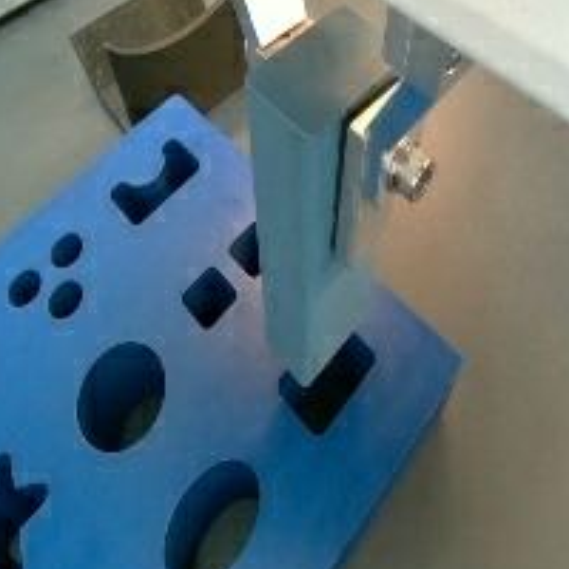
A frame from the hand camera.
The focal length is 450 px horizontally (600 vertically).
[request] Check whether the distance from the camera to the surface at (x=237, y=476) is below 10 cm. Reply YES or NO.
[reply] NO.
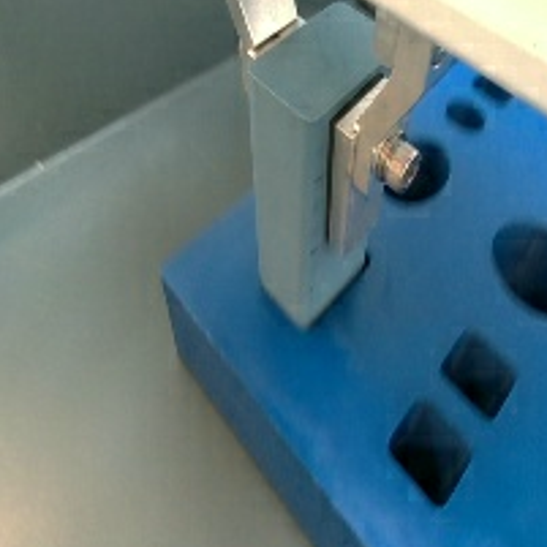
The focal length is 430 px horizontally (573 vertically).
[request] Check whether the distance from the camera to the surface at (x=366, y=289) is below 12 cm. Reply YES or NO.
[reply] NO.
